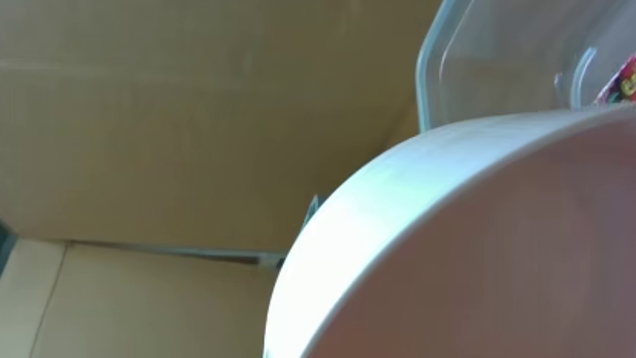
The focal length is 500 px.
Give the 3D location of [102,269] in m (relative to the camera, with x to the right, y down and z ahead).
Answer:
(-0.472, 0.197, 1.035)

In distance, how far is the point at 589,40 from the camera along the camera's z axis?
342 millimetres

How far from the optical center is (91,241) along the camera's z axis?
41.64 inches

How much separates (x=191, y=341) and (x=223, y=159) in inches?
17.65

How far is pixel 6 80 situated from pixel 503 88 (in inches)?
24.45

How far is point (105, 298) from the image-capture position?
1008 millimetres

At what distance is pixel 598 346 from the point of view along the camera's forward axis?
141mm

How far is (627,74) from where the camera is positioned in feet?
1.038

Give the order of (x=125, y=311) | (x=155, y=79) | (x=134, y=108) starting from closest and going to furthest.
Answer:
(x=155, y=79)
(x=134, y=108)
(x=125, y=311)

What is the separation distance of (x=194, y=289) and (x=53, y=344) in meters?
0.310

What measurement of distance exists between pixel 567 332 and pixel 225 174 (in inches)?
29.44

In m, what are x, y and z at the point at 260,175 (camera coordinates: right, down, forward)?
(-0.101, -0.005, 0.860)

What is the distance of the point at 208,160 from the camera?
0.815 metres

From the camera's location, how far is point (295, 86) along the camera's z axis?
67.9 cm

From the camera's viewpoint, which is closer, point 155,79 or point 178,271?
point 155,79

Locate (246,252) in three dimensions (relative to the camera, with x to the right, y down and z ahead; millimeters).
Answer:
(-165, 169, 1121)

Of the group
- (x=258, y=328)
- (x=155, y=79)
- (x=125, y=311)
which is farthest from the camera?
(x=258, y=328)

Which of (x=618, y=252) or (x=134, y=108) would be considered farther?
(x=134, y=108)

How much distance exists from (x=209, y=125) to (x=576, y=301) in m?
0.651

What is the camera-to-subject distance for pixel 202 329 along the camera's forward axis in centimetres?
104.0

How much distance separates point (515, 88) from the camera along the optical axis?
1.218 feet

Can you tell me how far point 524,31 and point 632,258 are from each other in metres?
0.237

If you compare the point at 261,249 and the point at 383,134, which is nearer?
the point at 383,134
